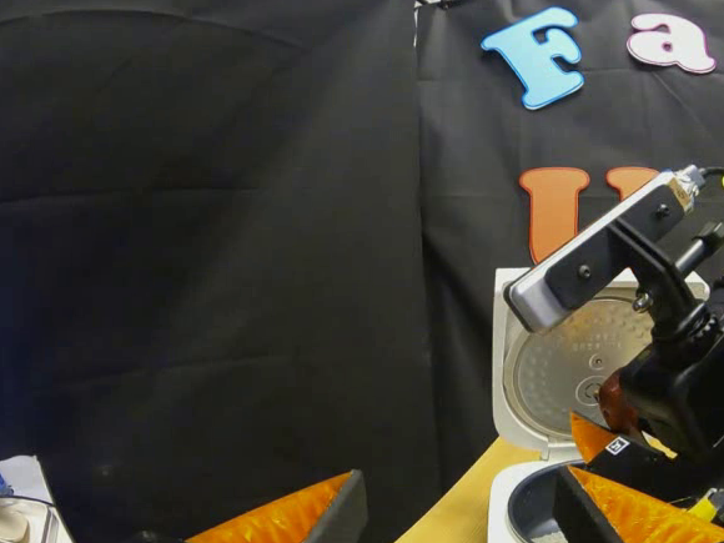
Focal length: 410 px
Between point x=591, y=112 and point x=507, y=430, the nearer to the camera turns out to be point x=507, y=430.
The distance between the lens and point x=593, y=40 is 701mm.
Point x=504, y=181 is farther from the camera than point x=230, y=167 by 158mm.
